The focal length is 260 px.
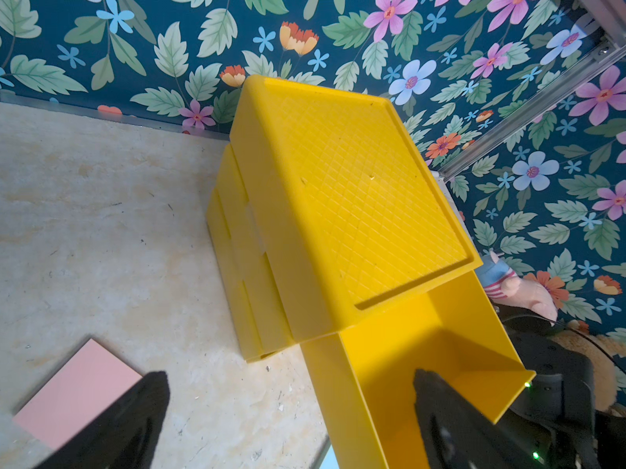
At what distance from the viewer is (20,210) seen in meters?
0.277

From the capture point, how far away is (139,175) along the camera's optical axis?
364 mm

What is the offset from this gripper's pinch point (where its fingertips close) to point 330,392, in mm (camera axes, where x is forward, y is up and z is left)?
(104, -61, -19)

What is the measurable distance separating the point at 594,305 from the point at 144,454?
0.844 meters

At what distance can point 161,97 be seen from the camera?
40.3 centimetres

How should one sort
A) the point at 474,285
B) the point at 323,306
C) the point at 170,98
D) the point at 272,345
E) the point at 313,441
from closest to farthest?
the point at 323,306, the point at 272,345, the point at 474,285, the point at 313,441, the point at 170,98

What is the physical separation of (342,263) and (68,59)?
1.447ft

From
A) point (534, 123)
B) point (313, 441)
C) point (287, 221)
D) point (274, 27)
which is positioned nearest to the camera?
point (287, 221)

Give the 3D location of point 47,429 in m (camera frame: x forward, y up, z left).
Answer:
(0.221, -0.168, 0.244)

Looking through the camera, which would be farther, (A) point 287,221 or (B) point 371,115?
(B) point 371,115

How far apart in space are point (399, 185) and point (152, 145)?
1.215ft

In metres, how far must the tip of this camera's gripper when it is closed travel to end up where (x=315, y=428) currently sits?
0.306

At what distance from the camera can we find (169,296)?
1.040 feet

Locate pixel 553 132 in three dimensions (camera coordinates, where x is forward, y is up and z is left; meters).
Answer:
(0.646, 0.220, -0.553)

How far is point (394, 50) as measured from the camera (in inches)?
17.97

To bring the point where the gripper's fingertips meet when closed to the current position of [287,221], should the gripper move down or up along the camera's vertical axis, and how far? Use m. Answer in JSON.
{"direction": "up", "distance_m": 0.060}

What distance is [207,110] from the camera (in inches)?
17.47

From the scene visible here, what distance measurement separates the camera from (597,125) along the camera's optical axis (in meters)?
0.590

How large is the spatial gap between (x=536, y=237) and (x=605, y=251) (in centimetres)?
11.5

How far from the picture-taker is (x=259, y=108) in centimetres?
20.9

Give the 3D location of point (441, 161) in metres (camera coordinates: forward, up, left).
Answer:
(0.802, 0.202, -0.375)

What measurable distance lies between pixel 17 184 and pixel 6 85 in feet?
0.496

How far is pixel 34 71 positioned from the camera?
0.324m

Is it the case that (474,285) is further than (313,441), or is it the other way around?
(313,441)

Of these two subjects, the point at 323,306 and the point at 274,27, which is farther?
the point at 274,27

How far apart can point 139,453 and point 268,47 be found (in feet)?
1.488

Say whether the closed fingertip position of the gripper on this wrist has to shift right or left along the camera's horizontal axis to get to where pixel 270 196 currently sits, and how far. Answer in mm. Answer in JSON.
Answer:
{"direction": "left", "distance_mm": 28}
